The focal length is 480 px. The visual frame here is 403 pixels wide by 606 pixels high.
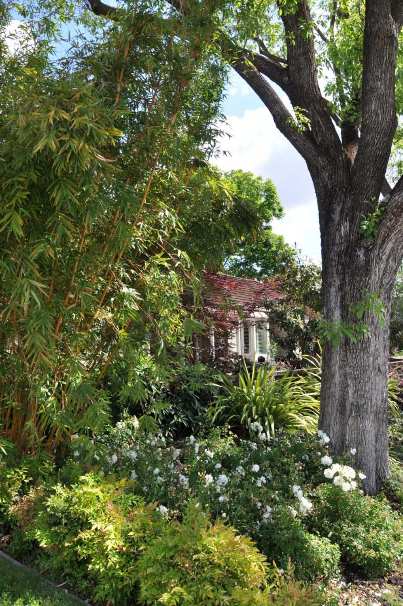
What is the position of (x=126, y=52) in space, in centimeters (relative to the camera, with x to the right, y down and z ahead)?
(-53, -177, 339)

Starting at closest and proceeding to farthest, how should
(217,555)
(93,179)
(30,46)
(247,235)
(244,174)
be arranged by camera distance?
(217,555), (93,179), (30,46), (247,235), (244,174)

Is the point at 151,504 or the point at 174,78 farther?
the point at 174,78

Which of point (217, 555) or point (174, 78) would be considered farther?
point (174, 78)

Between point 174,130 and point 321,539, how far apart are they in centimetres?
314

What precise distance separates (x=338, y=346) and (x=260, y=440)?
1217 millimetres

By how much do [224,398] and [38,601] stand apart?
149 inches

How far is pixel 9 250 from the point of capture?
10.3ft

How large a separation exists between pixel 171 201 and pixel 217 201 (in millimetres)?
1073

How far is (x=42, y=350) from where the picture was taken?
310cm

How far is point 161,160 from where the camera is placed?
12.6ft

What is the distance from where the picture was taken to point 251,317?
9.30m

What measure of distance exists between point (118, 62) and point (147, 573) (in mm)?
3231

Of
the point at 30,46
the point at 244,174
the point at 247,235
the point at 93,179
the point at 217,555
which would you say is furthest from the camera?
the point at 244,174

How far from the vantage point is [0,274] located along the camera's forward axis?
3400 mm

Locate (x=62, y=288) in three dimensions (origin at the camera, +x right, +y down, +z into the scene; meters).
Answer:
(-1.03, -0.11, 3.57)

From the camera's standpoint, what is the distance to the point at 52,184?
9.44 feet

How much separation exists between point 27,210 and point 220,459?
106 inches

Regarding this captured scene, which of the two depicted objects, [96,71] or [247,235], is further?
[247,235]

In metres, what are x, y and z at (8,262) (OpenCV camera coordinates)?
(-1.19, -0.25, 2.97)

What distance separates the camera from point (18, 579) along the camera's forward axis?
9.32 feet

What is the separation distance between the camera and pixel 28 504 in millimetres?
3277

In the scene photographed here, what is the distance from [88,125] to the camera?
2.67 m
